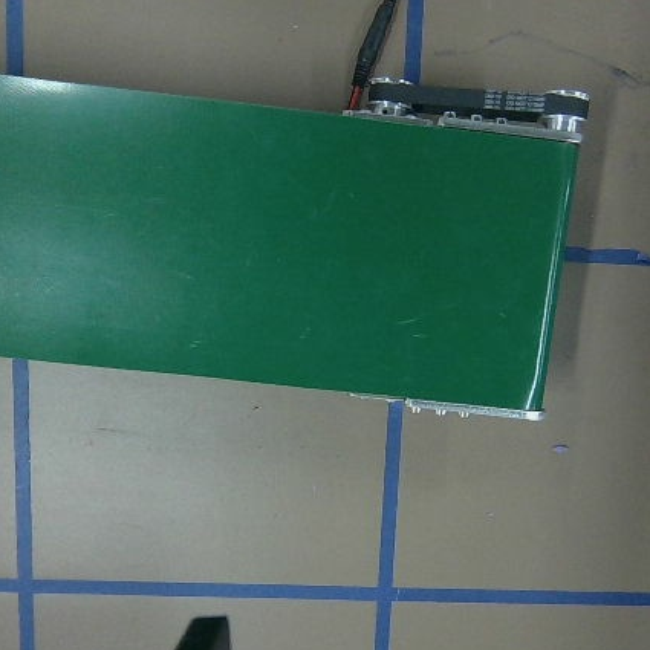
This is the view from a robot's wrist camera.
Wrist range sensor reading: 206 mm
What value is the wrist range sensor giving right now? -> The wrist range sensor reads 206 mm.
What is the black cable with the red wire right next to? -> The pulley with the black belt
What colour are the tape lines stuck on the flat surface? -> The tape lines are blue.
Does the end effector need a leftward or rightward shift to align with the belt located at <233, 227>? Format: JSON -> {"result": "left"}
Where is the belt located at <233, 227> vertically relative to where my hand is pointing, in the wrist camera image? [inches] Roughly is fine. Format: JSON Use signs: + is down. -> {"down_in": -4}
From the fingertips, how far forward (along the gripper axis) is the belt located at <233, 227>? [inches] Roughly is fine. Format: JSON -> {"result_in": 9}
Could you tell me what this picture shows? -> It shows a green conveyor belt seen from above, with a belt-and-pulley drive on one side, resting on a brownish surface marked with a grid of blue tape.
